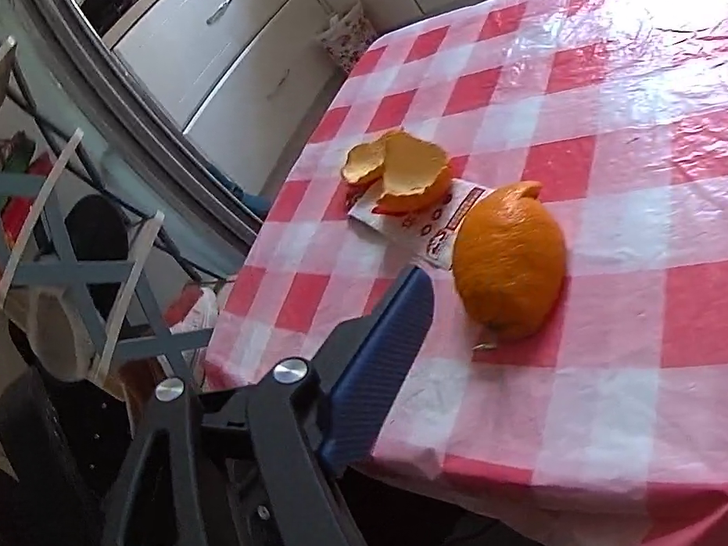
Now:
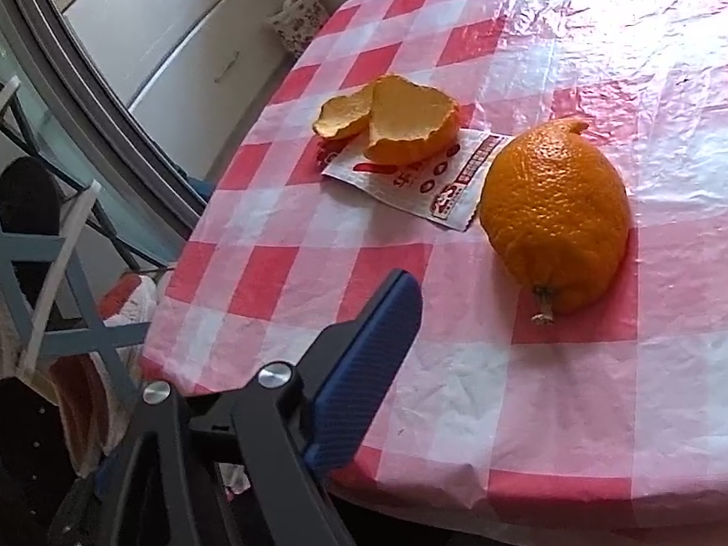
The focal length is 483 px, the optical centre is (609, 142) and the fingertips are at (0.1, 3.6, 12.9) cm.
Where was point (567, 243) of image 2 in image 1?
[505, 292]
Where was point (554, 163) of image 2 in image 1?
[501, 227]
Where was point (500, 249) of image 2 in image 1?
[461, 292]
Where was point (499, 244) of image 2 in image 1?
[459, 289]
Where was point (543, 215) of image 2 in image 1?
[488, 270]
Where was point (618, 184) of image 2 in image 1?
[556, 241]
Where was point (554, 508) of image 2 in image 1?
[487, 486]
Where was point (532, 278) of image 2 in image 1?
[481, 316]
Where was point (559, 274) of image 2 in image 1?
[501, 315]
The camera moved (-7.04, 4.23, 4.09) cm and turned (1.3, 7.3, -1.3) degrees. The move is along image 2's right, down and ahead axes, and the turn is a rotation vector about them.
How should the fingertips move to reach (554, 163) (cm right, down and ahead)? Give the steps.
Match in image 1: (501, 227)
Lens distortion: small
With the camera's turn undone = (501, 227) rotated by (-1.3, -7.3, 1.3) degrees = (431, 239)
Shift in x = 431 - 554 = -123 px
Pixels from centre = 431 - 609 = -178 px
Depth = (focal length × move right - pixels from centre × move ahead) / shift = (483 × (-7.04) - (-178) × 4.09) / (-123) = (-3400.32 - (-728.02)) / (-123) = -2672.3 / (-123) = 21.7 cm
Right of the camera = (x - centre x) × depth / focal length = (554 - 609) × 21.7 / 483 = -2.5 cm
Down from the camera = (y - centre y) × depth / focal length = (163 - 142) × 21.7 / 483 = 0.9 cm
From the fingertips = (right, down, depth) - fingertips = (-2.5, 0.9, 21.7) - (0.1, 3.6, 12.9) = (-2.6, -2.7, 8.8) cm
Between the fingers? no
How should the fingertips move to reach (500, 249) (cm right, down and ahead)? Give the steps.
Match in image 1: (461, 292)
Lens distortion: too large to triangulate
Estimated depth ≈ 19.5 cm
Right of the camera = (x - centre x) × depth / focal length = (500 - 609) × 19.5 / 483 = -4.4 cm
Down from the camera = (y - centre y) × depth / focal length = (249 - 142) × 19.5 / 483 = 4.3 cm
From the fingertips = (right, down, depth) - fingertips = (-4.4, 4.3, 19.5) - (0.1, 3.6, 12.9) = (-4.5, 0.7, 6.6) cm
Between the fingers? no
